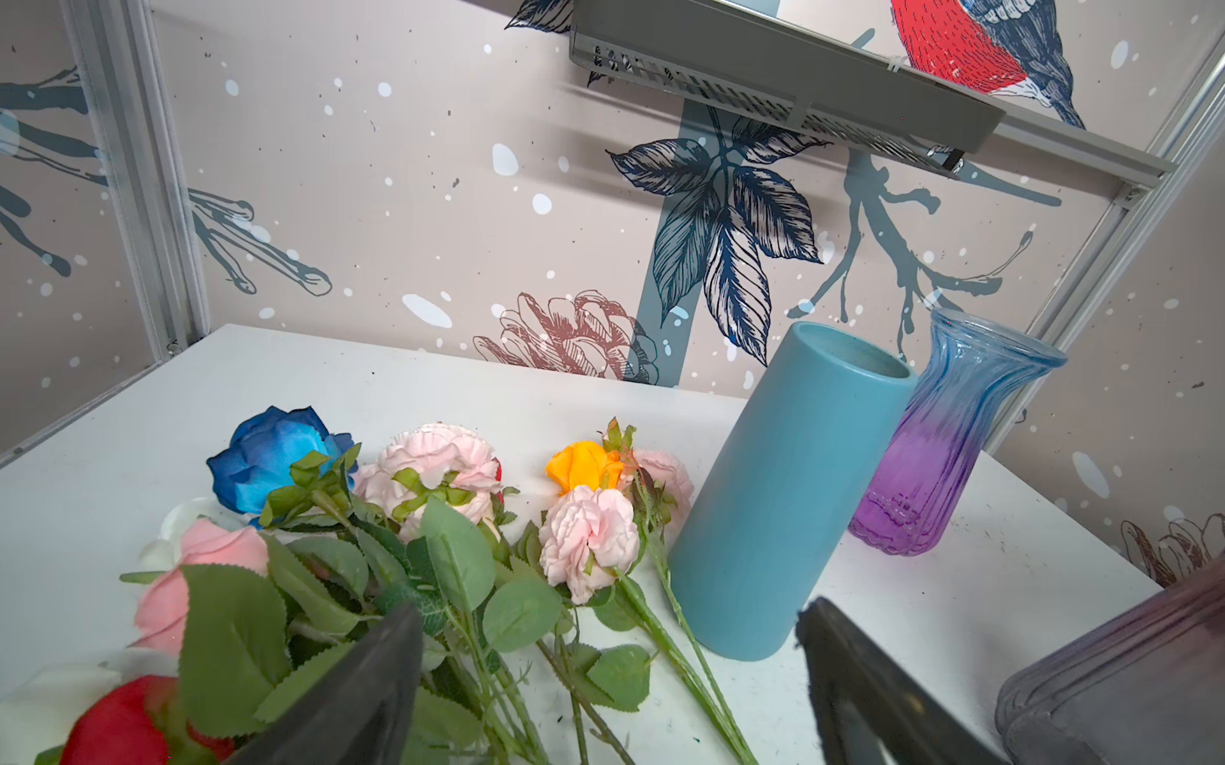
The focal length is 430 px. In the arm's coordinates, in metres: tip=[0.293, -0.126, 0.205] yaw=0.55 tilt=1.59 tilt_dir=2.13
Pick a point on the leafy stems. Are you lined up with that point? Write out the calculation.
Leafy stems: pixel (610, 616)
Spot straight below the gripper: below the picture
Gap right in the picture ~ 0.050 m
Gap up in the picture ~ 0.149 m
Picture right, in the arm's axes = (cos(yaw), sin(yaw)) = (cos(0.55), sin(0.55)) = (0.853, 0.523)
Picture up, in the arm's axes = (-sin(yaw), cos(yaw)) = (-0.523, 0.853)
Move = gap right * picture right + gap up * picture up = 0.050 * (0.853, 0.523) + 0.149 * (-0.523, 0.853) = (-0.035, 0.153) m
Goal = tip + move = (0.293, -0.126) + (-0.035, 0.153) = (0.258, 0.027) m
Length of the move = sqrt((-0.035)**2 + 0.153**2) = 0.157 m
Lined up (within 0.02 m)? 0.157 >= 0.02, so no
